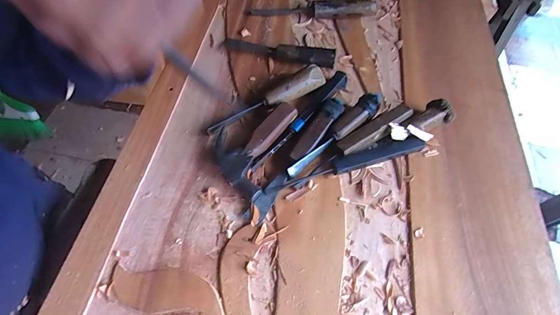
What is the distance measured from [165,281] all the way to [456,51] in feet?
2.074

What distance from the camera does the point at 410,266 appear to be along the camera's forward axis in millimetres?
391

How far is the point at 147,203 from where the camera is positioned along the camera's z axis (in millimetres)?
409

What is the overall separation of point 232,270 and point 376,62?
43.2 cm

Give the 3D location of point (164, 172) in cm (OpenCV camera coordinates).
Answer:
(-15.9, 2.0, 43.5)

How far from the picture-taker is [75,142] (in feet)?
4.770

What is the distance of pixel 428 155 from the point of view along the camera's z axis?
47.4 cm

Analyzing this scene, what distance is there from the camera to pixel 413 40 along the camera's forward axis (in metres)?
0.639

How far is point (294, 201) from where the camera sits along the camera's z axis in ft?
1.379

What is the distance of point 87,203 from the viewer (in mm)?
440

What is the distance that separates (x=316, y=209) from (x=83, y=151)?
1395 millimetres

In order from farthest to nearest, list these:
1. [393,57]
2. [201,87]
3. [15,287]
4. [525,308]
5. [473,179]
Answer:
[393,57] > [201,87] > [473,179] > [525,308] > [15,287]

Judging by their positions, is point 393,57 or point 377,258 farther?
point 393,57

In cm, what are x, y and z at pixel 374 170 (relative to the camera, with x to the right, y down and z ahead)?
(13.8, 1.9, 45.8)

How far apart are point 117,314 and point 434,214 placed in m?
0.404

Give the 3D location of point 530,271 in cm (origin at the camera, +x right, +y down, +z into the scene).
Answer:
(31.2, 14.1, 39.2)

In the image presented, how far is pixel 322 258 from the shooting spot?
0.386 metres

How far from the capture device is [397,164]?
46.5cm

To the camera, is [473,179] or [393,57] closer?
[473,179]

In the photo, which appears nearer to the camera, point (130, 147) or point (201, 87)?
point (130, 147)

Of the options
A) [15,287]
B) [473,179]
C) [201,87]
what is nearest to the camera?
[15,287]

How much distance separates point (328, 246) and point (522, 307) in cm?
23.4

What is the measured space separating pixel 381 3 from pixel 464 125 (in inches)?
12.67
